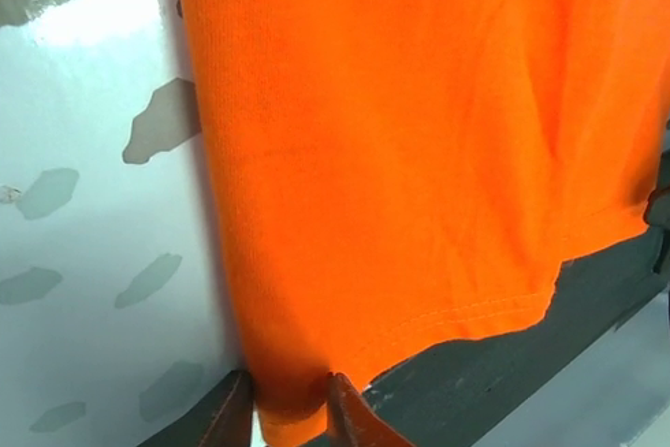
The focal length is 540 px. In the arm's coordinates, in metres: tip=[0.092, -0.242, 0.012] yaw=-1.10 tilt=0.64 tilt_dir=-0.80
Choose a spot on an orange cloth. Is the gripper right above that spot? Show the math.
Orange cloth: at (434, 130)
Spot straight below the gripper: (287, 380)
Error right in the image ≈ 0.047 m
Error up in the image ≈ 0.060 m
Image right, in the arm's axes = (cos(yaw), sin(yaw)) = (cos(-1.10), sin(-1.10)) = (0.454, -0.891)
Image up, in the arm's axes = (-sin(yaw), cos(yaw)) = (0.891, 0.454)
Move = error right * image right + error up * image up = 0.047 * (0.454, -0.891) + 0.060 * (0.891, 0.454) = (0.075, -0.015) m
Goal = tip + move = (0.092, -0.242) + (0.075, -0.015) = (0.167, -0.257) m
Length of the move = sqrt(0.075^2 + (-0.015)^2) = 0.076 m
Lined up (within 0.02 m)? 0.076 >= 0.02, so no
